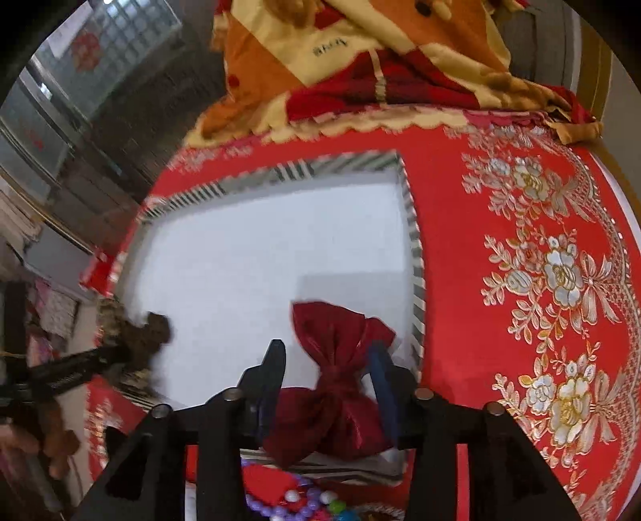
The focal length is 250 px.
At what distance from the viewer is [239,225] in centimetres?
23.9

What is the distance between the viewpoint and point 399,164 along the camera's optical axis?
173 mm

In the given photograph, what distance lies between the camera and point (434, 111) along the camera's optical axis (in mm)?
241

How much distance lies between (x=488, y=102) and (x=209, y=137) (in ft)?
1.544

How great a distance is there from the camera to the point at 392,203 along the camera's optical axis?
197mm

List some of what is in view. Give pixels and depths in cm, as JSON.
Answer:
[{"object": "dark red satin bow", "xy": [340, 372], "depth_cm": 13.7}]

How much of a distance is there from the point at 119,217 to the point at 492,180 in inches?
65.49

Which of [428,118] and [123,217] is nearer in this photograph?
[428,118]

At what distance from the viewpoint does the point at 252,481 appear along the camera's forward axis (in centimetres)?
13.8

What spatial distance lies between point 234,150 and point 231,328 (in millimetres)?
286

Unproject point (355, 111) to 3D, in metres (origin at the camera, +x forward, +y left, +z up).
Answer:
(0.274, -0.044, 0.234)

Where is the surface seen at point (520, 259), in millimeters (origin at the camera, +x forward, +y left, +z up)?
(150, -157, 20)

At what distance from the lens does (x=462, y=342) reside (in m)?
0.144

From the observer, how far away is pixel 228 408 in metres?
0.069

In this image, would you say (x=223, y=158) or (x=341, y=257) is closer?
(x=341, y=257)

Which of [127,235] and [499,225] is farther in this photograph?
[127,235]

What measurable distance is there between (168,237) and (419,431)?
33.6 cm

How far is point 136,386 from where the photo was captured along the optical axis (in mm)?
164
